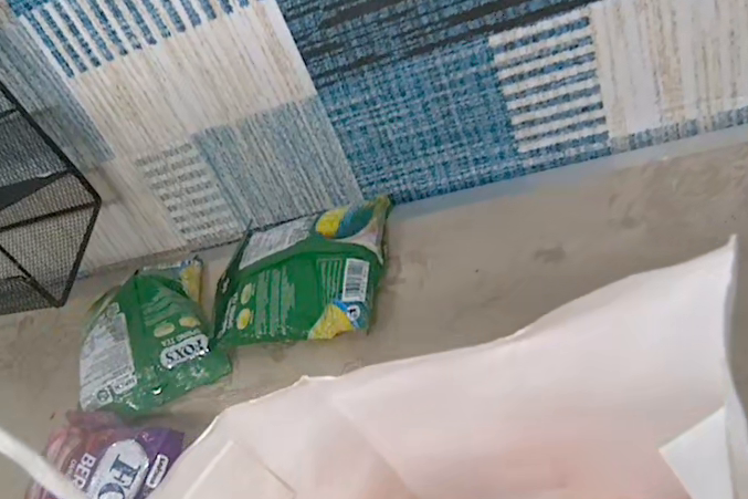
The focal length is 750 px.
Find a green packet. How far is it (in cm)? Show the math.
Pixel: (305, 273)
Edge pixels: (299, 218), (307, 339)
Span in pixels = √((307 − 299)² + (339 − 218)²) = 121 px
True span ≈ 10.5 cm
Distance = focal length × true span ÷ span in pixels = 750 × 10.5 ÷ 121 = 65.1 cm
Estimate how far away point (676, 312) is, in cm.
17.6
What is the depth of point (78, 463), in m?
0.556
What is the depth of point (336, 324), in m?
0.574
